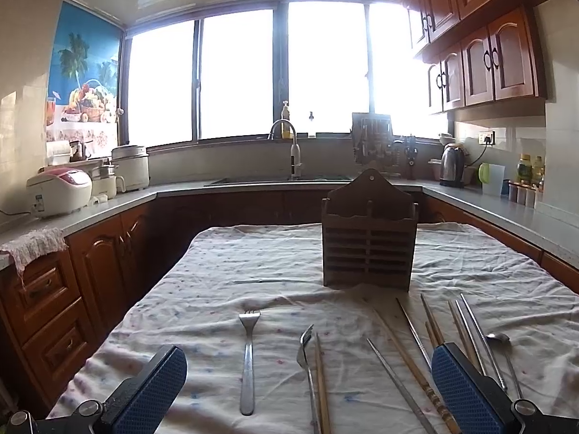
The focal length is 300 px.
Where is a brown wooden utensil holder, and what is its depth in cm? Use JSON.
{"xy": [368, 217], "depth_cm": 43.2}
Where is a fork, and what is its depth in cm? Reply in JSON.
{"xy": [248, 319], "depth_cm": 36.6}
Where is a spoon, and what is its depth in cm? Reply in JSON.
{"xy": [502, 338], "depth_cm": 30.4}
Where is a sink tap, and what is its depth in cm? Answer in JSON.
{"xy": [296, 165], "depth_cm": 178.7}
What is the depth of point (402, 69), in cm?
184.1
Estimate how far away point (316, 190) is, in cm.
144.1
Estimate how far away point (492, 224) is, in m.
0.820
